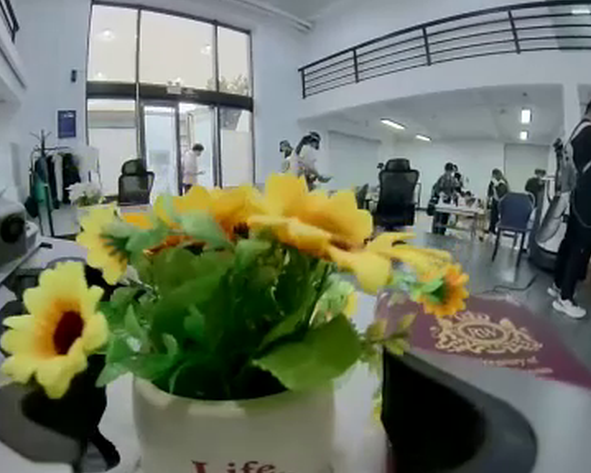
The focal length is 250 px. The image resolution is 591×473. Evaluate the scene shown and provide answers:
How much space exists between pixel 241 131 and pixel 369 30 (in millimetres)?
3291

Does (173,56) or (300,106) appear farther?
(300,106)

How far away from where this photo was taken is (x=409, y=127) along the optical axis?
5.525m

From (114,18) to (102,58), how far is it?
0.820 meters

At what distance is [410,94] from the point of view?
152.95 inches

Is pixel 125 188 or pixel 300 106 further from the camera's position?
pixel 300 106

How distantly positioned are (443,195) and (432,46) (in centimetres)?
255.8

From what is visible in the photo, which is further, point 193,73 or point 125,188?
point 193,73

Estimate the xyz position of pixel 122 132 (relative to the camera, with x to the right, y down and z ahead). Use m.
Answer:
(-2.787, -1.726, 3.241)

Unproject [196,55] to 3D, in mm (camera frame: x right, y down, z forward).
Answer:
(-1730, -3449, 3757)

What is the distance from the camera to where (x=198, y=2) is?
130.19 inches

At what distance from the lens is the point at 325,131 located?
5.773 meters

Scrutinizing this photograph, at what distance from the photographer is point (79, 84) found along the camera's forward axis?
245.1cm

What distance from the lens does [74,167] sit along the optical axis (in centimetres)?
260.7

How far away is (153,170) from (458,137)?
6436 millimetres

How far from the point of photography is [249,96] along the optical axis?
4.712 meters

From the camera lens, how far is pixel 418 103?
4099 mm

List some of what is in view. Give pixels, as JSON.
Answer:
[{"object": "white pot", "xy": [231, 442]}]
